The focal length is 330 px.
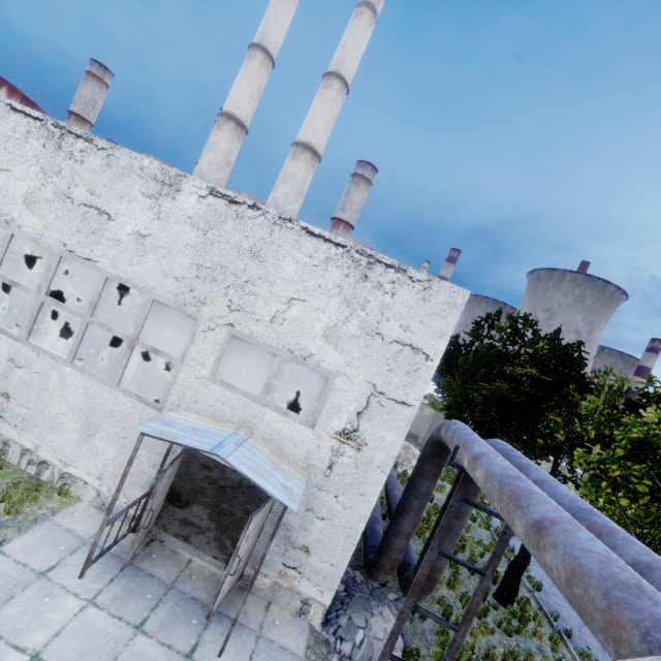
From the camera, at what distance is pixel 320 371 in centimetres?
733

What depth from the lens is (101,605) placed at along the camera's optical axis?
584 cm

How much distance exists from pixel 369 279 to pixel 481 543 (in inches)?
534

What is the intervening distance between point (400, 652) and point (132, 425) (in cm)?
790

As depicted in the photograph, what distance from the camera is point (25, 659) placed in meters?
4.77

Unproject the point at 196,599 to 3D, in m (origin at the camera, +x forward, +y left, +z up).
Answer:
(6.68, 2.70, -5.43)

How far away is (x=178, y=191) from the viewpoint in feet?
25.1

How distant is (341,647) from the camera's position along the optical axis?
691 centimetres

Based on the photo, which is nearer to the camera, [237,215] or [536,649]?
[237,215]

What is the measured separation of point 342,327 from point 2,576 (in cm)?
741

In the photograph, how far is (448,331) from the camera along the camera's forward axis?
23.1 ft

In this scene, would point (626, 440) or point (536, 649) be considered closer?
point (626, 440)

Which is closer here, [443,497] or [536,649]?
[536,649]

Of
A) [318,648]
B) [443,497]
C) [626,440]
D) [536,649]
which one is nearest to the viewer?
[318,648]

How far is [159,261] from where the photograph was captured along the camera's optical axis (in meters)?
7.67

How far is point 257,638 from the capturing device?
6.44 meters

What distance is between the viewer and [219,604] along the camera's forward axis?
677 cm

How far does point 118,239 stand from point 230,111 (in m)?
25.5

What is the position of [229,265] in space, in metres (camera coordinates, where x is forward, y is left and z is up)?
(7.51, 2.29, 1.47)

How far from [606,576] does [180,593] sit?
292 inches

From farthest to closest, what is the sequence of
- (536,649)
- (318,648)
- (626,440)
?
(536,649), (626,440), (318,648)

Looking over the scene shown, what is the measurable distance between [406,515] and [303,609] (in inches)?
119

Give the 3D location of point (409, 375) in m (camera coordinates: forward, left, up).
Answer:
(7.11, -1.70, -0.97)
